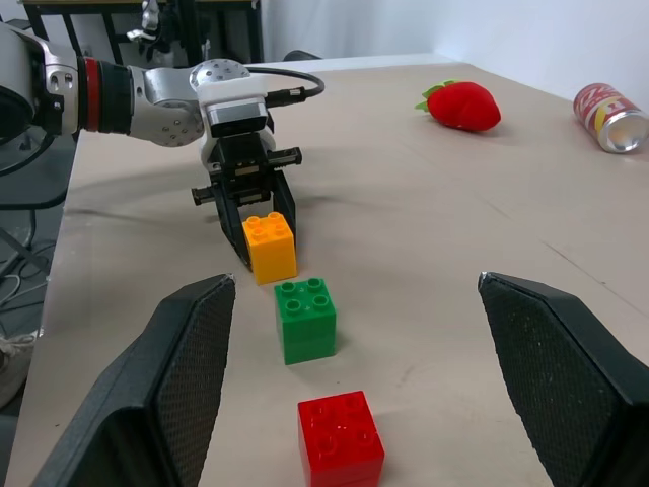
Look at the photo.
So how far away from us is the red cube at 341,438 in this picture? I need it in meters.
roughly 0.17 m
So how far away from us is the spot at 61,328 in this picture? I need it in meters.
roughly 0.26 m
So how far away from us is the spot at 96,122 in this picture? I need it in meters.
roughly 0.32 m
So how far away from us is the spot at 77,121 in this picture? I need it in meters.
roughly 0.32 m
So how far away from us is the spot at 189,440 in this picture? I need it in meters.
roughly 0.07 m
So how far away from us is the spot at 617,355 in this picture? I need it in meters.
roughly 0.06 m
